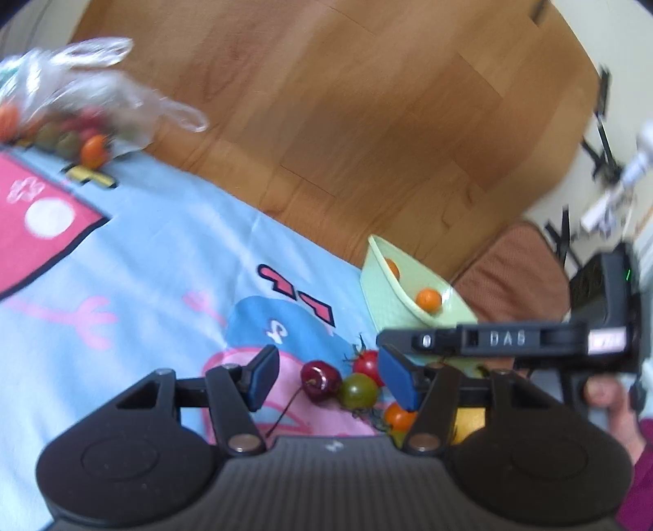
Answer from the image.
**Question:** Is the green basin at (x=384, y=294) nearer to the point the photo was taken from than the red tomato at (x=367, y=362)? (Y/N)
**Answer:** N

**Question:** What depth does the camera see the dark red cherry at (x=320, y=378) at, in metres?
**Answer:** 0.178 m, roughly.

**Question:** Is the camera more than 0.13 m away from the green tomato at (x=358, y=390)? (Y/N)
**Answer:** Y

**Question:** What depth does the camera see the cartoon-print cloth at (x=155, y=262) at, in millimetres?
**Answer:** Somewhere near 180 mm.

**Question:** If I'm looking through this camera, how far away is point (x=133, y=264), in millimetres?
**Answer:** It's about 165 mm away.

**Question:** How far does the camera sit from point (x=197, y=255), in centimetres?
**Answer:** Depth: 21.4 cm.

